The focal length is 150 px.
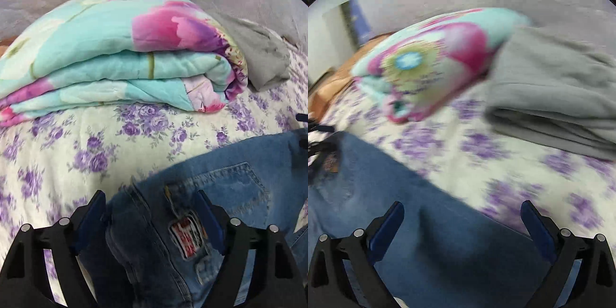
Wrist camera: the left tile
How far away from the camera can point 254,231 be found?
0.203ft

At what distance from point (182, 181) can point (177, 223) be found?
3.8cm

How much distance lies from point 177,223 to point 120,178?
2.94 inches

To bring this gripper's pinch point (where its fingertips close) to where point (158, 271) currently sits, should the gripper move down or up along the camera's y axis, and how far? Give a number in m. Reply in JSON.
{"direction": "down", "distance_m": 0.064}

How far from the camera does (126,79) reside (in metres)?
0.150

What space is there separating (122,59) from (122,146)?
0.099m

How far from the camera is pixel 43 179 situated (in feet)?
0.438

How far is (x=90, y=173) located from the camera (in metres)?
0.147

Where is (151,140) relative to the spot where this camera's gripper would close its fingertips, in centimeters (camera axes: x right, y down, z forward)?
(0.1, -5.1, 4.0)

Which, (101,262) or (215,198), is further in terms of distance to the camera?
(215,198)

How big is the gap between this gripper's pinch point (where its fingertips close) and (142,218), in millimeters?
25

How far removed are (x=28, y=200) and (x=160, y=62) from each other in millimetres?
225

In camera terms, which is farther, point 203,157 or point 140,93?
point 140,93

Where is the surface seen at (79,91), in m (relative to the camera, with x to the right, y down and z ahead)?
(-0.091, -0.077, 0.148)

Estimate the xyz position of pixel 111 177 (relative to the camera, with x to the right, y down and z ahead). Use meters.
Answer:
(-0.046, 0.025, 0.149)

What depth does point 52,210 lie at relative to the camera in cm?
12.3

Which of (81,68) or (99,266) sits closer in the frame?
(99,266)

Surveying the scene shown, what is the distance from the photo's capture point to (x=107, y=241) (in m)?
0.105

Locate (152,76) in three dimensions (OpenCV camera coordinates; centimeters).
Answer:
(-0.1, -8.8, 14.8)

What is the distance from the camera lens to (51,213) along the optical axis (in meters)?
0.122

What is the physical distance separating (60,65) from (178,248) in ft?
0.714

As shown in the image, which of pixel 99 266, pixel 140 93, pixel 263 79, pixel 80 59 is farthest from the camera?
pixel 263 79

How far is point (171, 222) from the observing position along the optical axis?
0.371 feet

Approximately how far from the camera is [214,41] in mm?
109

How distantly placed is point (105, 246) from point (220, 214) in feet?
0.319

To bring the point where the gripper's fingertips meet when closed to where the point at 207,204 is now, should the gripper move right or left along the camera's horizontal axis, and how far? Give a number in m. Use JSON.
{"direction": "right", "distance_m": 0.042}

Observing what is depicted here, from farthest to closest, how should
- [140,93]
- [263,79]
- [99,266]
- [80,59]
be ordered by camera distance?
[263,79] > [140,93] > [80,59] > [99,266]
